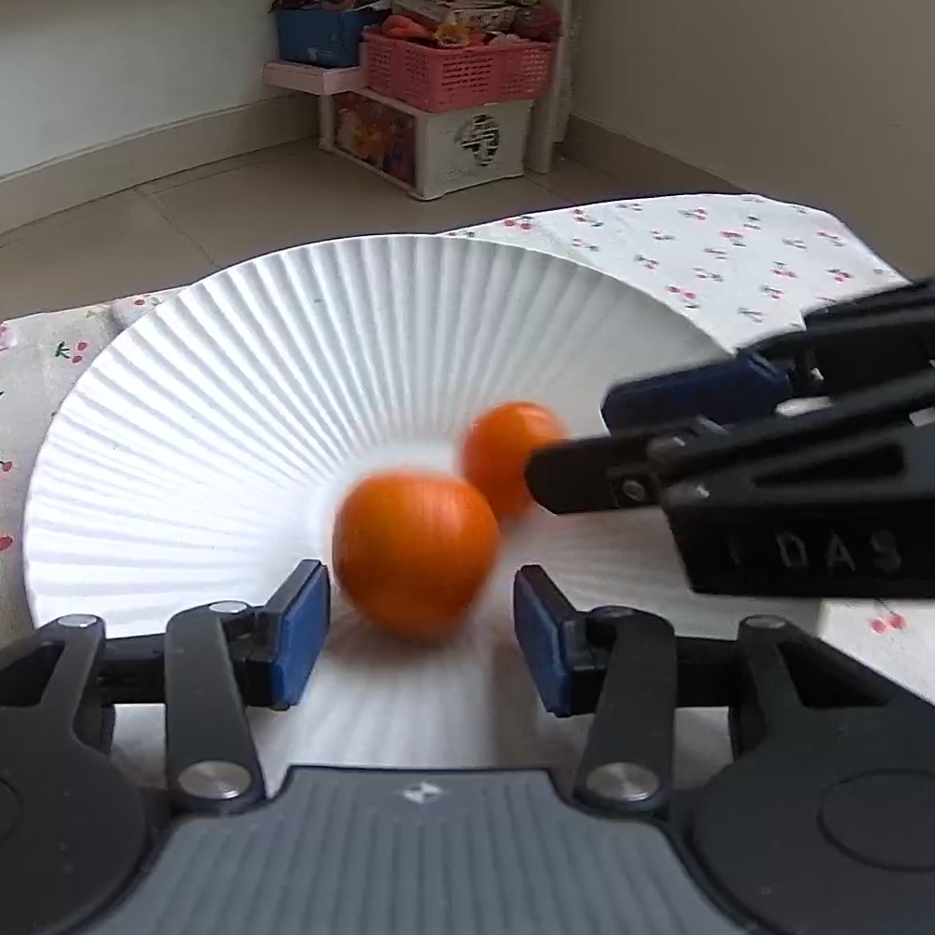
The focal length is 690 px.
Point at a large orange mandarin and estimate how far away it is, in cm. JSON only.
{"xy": [414, 537], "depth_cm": 15.0}
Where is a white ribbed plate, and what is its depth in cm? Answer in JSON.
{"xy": [202, 457], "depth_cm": 19.2}
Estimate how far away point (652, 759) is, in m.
0.062
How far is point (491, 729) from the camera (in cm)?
14.1
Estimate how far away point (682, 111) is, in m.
1.018
